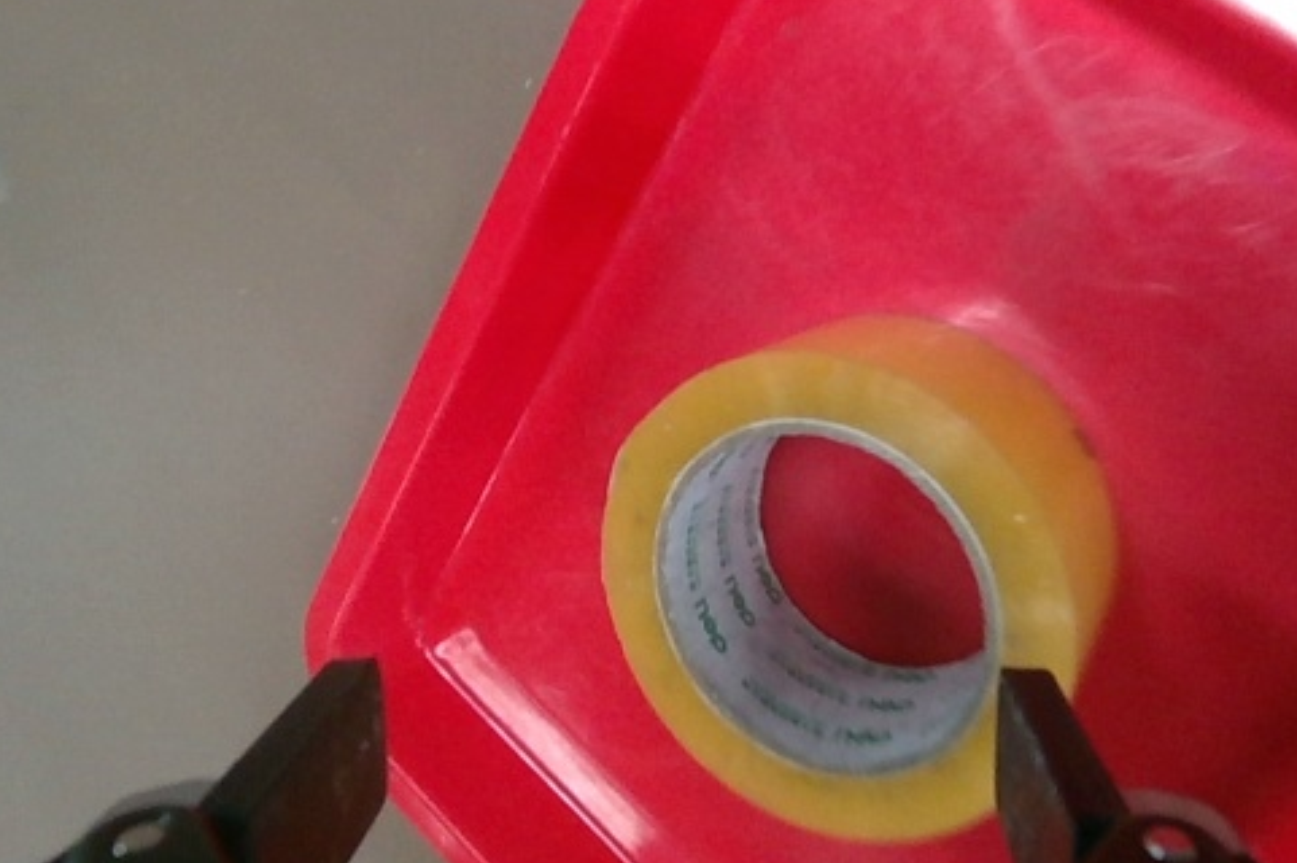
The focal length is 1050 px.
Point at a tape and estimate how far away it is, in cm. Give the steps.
Location: (850, 745)
Endpoints: (710, 771), (995, 348)
Apparent span = sqrt((995 - 710)^2 + (771 - 348)^2) = 510 px
Real span ≈ 12.1 cm
Depth = focal length * real span / apparent span = 1050 * 12.1 / 510 = 24.9 cm
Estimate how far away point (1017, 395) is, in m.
0.229
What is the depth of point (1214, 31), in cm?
19.7
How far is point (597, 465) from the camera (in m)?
0.308
